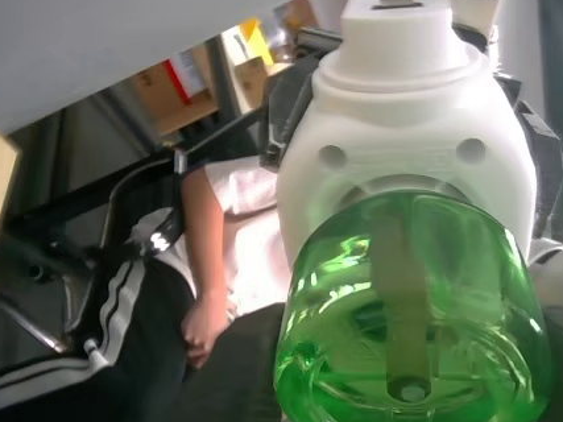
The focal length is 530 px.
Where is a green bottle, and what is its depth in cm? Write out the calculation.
Pixel: (415, 356)
Endpoints: (282, 329), (543, 329)
Apparent size = 543 - 282 = 261 px
Actual size ≈ 4.0 cm
Depth = focal length · actual size / apparent size = 530 · 4.0 / 261 = 8.1 cm
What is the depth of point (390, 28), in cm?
8.9
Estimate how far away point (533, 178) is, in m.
0.104
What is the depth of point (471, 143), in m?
0.097
